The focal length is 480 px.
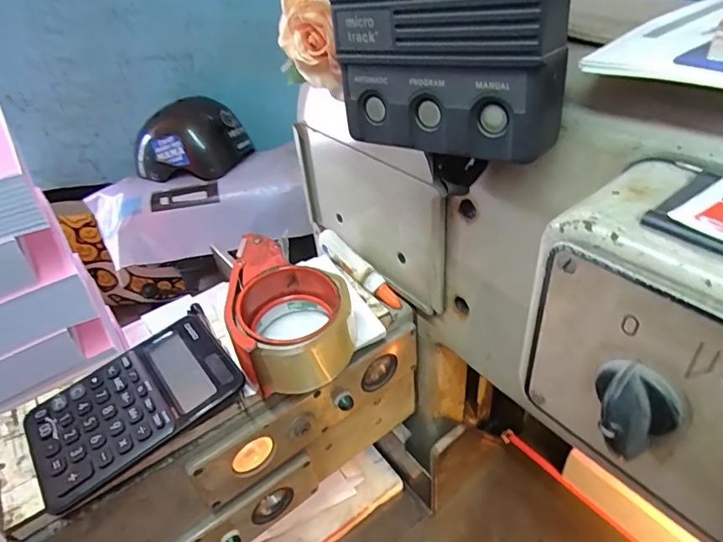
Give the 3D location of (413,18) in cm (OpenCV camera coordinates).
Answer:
(2.6, -12.5, 23.9)

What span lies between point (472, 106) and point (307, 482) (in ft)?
1.28

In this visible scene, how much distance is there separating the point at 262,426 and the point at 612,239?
31.0cm

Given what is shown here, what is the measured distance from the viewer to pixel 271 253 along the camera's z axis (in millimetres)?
414

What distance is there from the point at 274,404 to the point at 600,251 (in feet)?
0.99

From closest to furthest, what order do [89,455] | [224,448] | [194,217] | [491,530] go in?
[89,455] < [224,448] < [491,530] < [194,217]

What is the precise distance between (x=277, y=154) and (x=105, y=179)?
52.0 centimetres

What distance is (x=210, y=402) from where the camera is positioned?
1.168 ft

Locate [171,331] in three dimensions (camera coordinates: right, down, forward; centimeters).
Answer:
(-16.4, 5.2, 41.8)

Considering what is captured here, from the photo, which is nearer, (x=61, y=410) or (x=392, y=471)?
(x=61, y=410)

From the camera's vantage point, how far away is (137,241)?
3.190 ft

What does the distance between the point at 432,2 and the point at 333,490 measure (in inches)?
21.35

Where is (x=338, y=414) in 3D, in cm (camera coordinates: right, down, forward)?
(-2.2, 13.3, 45.3)

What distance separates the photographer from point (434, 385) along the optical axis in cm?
53.2

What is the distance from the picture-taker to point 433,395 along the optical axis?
54.5 centimetres

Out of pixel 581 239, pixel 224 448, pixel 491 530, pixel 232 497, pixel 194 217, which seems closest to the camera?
pixel 581 239

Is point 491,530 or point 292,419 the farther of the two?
point 491,530

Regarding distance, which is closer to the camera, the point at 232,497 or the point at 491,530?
the point at 232,497

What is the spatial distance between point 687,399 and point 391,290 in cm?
30.8

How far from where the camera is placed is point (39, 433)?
35.6cm

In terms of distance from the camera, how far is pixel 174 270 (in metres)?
1.24

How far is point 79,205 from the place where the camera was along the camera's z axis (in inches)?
43.38

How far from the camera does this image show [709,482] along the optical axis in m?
0.19
